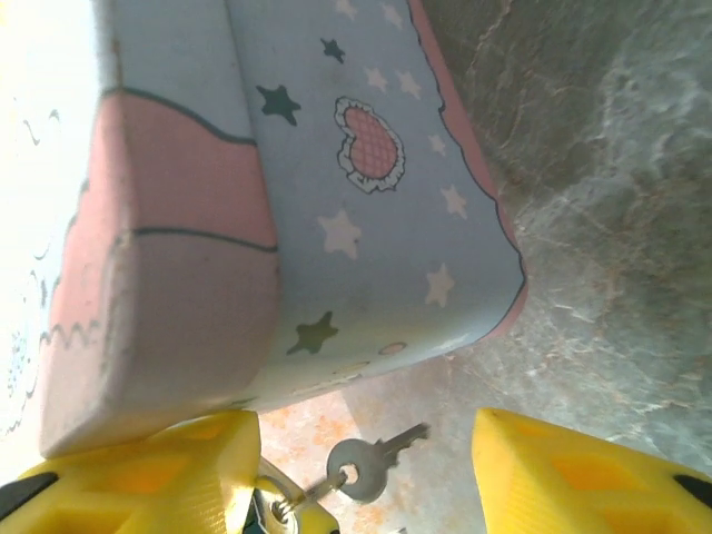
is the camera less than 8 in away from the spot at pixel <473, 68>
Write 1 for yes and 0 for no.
1

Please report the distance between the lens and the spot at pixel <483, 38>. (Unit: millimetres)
About 104 mm

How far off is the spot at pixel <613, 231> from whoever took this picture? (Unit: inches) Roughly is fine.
About 4 in

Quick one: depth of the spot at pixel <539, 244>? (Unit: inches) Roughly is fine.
About 5 in

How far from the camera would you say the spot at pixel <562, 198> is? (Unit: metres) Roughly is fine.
About 0.10 m

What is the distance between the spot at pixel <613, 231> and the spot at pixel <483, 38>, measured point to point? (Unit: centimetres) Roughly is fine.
About 5 cm

